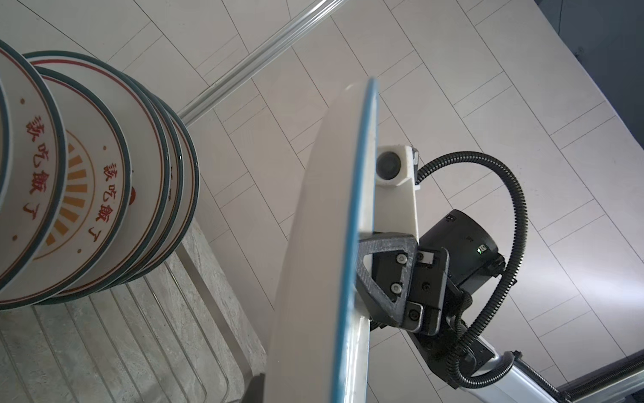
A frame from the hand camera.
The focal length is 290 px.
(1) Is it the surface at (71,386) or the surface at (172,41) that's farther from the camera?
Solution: surface at (172,41)
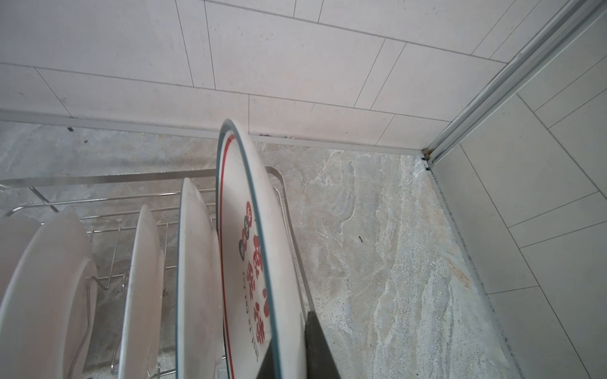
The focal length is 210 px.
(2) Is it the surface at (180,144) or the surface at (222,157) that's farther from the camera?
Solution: surface at (180,144)
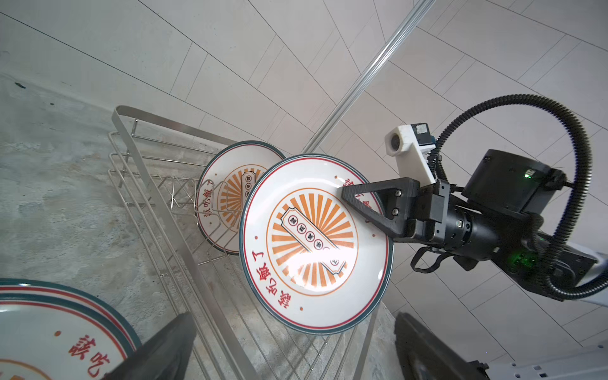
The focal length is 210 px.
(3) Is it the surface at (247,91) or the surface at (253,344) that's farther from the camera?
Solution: surface at (247,91)
